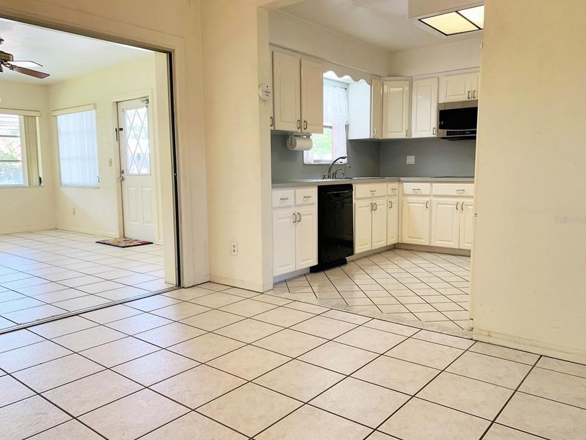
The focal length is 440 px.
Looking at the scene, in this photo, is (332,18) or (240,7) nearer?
(240,7)

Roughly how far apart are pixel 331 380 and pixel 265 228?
5.57 feet

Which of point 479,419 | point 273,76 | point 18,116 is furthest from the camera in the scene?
point 18,116

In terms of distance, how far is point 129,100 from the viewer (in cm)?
620

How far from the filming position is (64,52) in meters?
5.45

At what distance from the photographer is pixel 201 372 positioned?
219cm

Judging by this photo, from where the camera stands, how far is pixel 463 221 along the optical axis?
499 centimetres

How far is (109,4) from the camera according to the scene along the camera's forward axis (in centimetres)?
307

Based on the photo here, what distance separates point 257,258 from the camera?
361 cm

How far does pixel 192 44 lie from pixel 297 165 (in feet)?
5.80

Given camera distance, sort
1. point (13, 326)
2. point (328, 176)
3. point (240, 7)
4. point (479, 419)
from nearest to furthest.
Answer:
point (479, 419) < point (13, 326) < point (240, 7) < point (328, 176)

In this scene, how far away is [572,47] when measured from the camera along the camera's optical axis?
219cm

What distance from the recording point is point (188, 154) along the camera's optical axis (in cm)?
372

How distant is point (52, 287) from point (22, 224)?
14.0 feet

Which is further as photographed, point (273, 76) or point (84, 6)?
point (273, 76)

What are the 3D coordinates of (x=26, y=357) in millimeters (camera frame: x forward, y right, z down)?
(2385, -1435, 743)

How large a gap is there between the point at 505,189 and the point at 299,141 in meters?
2.51

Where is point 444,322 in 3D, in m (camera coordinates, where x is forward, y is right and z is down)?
(2.87, 0.98, 0.67)

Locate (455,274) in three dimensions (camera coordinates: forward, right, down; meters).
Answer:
(4.19, 1.55, 0.51)

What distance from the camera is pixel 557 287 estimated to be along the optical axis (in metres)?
2.32

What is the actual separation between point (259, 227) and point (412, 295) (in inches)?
52.5

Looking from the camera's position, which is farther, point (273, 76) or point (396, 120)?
point (396, 120)

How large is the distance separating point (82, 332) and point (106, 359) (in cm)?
54
